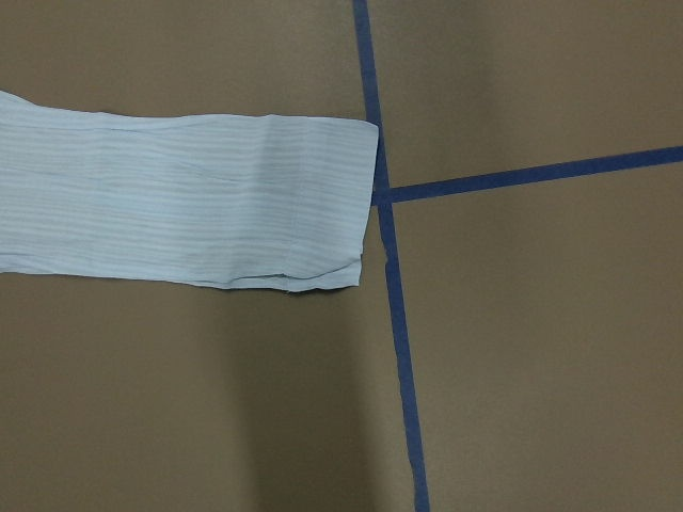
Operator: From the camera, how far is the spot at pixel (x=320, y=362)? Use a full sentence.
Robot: The camera sees the spot at pixel (x=320, y=362) at a depth of 342 mm.
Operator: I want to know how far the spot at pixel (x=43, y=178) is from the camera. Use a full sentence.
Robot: Looking through the camera, the spot at pixel (x=43, y=178) is about 368 mm away.
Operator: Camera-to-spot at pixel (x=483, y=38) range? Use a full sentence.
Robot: The camera's distance to the spot at pixel (x=483, y=38) comes out to 329 mm.
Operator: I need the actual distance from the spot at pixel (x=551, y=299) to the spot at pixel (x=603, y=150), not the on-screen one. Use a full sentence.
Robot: The straight-line distance between the spot at pixel (x=551, y=299) and the spot at pixel (x=603, y=150) is 102 mm.
